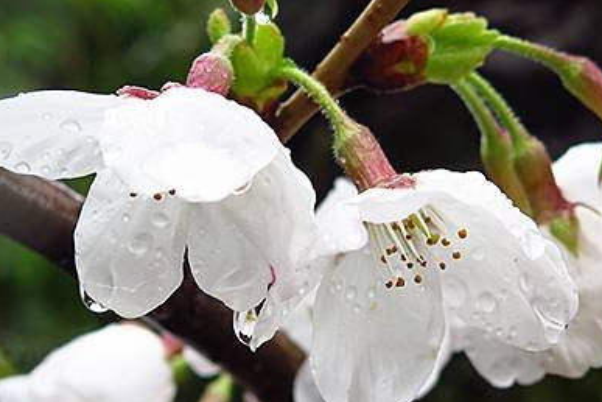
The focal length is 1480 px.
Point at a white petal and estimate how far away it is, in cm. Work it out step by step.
Position in the image: (500, 265)
Endpoints: (444, 172), (548, 345)
Size in pixels = sqrt((548 - 444)^2 + (345 - 172)^2) = 202 px
Real size: about 1.7 cm
Depth = focal length * real size / size in pixels = 1480 * 1.7 / 202 = 12.5 cm
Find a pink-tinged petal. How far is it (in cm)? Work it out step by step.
Position in the image: (187, 145)
Endpoints: (103, 141), (282, 148)
Size in pixels = sqrt((282 - 103)^2 + (148 - 141)^2) = 179 px
Real size: about 1.3 cm
Depth = focal length * real size / size in pixels = 1480 * 1.3 / 179 = 10.7 cm
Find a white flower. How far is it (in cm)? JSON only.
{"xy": [159, 190], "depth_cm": 10.8}
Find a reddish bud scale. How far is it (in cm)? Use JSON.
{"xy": [392, 61], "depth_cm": 13.3}
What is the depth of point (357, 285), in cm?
12.5
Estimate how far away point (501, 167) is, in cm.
14.6
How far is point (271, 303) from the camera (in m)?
0.111
